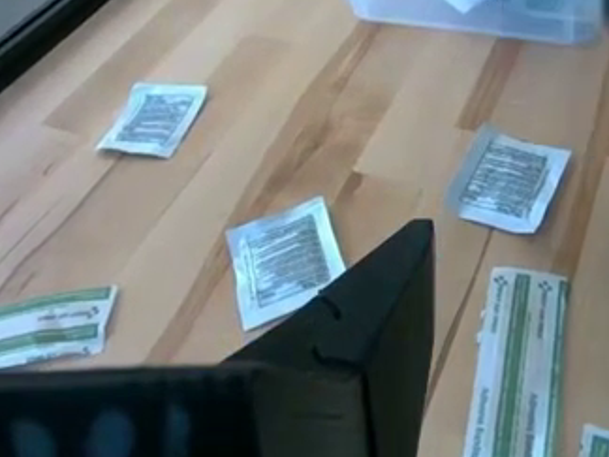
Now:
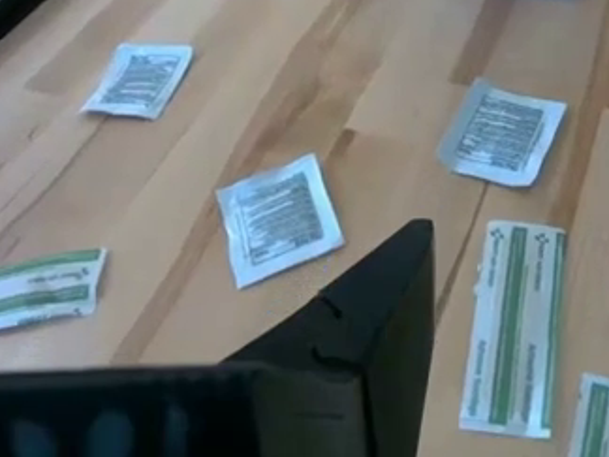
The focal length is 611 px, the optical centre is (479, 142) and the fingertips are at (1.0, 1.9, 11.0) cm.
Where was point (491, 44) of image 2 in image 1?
[498, 90]
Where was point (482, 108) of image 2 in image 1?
[487, 154]
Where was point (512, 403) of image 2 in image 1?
[513, 453]
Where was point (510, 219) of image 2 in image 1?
[514, 265]
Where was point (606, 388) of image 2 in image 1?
[607, 440]
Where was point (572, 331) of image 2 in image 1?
[574, 382]
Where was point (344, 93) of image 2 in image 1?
[354, 135]
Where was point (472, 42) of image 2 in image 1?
[479, 87]
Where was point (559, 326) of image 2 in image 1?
[561, 376]
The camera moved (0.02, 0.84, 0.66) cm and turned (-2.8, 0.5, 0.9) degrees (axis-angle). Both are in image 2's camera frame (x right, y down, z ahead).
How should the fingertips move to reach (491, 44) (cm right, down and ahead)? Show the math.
In image 1: (498, 90)
Lens distortion: small
With the camera's turn undone = (498, 90) rotated by (2.8, -0.5, -0.9) degrees = (492, 60)
Disparity in y = 60 - 44 = 16 px
Pixels from centre = 60 - 142 = -82 px
Depth = (focal length * move down - pixels from centre * move ahead) / disparity = (611 * 0.84 - (-82) * 0.66) / 16 = (513.24 - (-54.12)) / 16 = 567.36 / 16 = 35.5 cm
Right of the camera = (x - centre x) * depth / focal length = (491 - 479) * 35.5 / 611 = 0.7 cm
Down from the camera = (y - centre y) * depth / focal length = (44 - 142) * 35.5 / 611 = -5.7 cm
Offset = (right, down, depth) - fingertips = (0.7, -5.7, 35.5) - (1.0, 1.9, 11.0) = (-0.3, -7.6, 24.5) cm
Between the fingers? no
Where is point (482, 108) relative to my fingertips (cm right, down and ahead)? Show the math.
In image 1: (487, 154)
Lens distortion: small, but the shift is too small to rely on once the turn is undone
Estimated depth: about 32.3 cm
Right of the camera = (x - centre x) * depth / focal length = (482 - 479) * 32.3 / 611 = 0.2 cm
Down from the camera = (y - centre y) * depth / focal length = (108 - 142) * 32.3 / 611 = -1.8 cm
Offset = (right, down, depth) - fingertips = (0.2, -1.8, 32.3) - (1.0, 1.9, 11.0) = (-0.8, -3.7, 21.3) cm
Between the fingers? no
